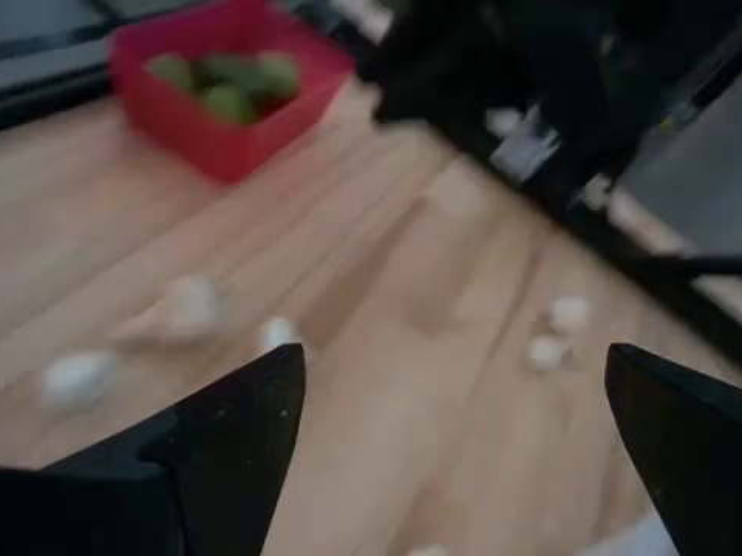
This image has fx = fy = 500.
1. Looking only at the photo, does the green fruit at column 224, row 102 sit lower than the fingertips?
no
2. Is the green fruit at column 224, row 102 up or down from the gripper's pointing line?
up
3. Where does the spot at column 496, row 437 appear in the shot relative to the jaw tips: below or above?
below
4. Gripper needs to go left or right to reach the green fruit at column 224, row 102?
left
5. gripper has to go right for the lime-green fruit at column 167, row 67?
no
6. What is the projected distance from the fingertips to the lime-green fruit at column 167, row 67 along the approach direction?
31.5 centimeters
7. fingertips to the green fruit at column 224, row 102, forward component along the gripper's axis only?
33.1 centimeters
